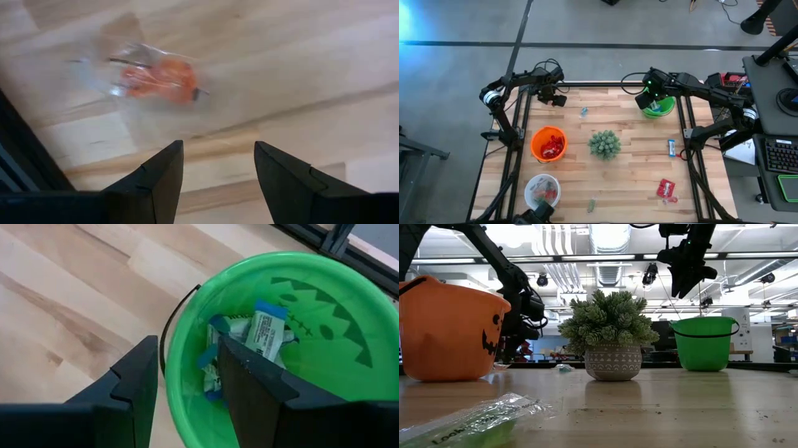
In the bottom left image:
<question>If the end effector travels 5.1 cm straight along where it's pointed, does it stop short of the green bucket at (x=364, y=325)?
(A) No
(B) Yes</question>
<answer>B</answer>
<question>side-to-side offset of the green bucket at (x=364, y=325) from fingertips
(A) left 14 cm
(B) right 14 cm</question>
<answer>B</answer>
